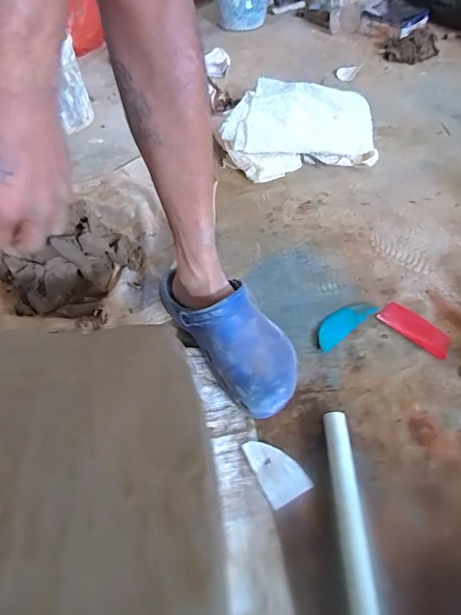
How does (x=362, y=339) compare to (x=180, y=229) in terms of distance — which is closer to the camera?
(x=180, y=229)

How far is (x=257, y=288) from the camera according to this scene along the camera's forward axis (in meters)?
0.675

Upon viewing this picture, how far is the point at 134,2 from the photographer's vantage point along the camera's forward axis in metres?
0.345

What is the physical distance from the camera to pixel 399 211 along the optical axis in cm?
78.9

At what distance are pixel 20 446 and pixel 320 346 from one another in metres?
0.403

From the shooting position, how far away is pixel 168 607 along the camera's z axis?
299 millimetres

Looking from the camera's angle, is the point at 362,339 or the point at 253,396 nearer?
the point at 253,396

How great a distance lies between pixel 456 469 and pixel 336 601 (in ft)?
0.696

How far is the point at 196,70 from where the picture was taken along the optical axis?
15.52 inches

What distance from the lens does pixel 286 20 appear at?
1425 millimetres

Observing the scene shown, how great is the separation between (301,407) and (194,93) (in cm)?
39.9

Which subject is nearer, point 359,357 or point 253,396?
point 253,396

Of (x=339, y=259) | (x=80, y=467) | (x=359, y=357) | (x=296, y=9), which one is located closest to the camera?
(x=80, y=467)

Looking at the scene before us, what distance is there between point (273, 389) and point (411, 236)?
43.4 centimetres

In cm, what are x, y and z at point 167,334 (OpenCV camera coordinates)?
(-7.4, 3.1, 46.8)

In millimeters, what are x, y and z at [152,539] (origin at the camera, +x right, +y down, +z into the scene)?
(-64, 189, 326)

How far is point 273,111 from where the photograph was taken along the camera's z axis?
34.99 inches

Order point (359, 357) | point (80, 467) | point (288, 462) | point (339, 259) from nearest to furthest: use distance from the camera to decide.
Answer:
point (80, 467) → point (288, 462) → point (359, 357) → point (339, 259)

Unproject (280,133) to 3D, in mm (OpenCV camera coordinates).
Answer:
(108, -379, 872)

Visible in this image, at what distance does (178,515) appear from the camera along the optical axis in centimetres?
34.2

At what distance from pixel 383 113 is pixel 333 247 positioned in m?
0.526

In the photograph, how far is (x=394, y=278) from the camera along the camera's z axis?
674 mm

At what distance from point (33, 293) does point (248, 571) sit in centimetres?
50.4
